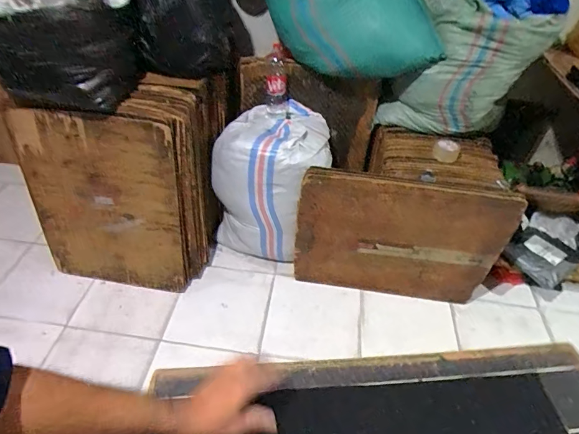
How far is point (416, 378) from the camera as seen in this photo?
2.221ft

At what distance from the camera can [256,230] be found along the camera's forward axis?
171.9cm

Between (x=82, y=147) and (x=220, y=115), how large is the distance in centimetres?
54.7

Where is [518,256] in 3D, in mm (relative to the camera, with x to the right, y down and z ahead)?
(1038, 179, 1713)

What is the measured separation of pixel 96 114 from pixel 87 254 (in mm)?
671

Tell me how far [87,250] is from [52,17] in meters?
0.93

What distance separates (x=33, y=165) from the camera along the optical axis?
1.47 metres

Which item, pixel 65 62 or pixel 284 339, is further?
pixel 284 339

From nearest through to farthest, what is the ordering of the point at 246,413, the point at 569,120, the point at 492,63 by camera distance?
the point at 246,413 < the point at 492,63 < the point at 569,120

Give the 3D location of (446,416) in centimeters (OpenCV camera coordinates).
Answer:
(26.5, 33.8, 63.8)

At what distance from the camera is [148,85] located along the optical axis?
1.38 m

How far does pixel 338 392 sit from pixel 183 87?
1.18 m

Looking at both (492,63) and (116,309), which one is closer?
(492,63)

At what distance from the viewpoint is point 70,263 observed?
171.8cm

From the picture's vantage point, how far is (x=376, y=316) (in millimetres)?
1670

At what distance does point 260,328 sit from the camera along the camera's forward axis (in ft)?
5.03

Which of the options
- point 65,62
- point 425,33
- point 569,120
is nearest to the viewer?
point 65,62

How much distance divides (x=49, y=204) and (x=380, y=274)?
1.44m

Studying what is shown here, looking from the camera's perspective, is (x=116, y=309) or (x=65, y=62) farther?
(x=116, y=309)

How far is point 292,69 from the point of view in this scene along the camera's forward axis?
1581 mm

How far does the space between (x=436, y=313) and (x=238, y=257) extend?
0.94 m

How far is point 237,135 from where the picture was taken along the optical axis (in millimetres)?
1507

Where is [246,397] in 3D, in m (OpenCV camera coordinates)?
(-0.062, 0.260, 0.542)
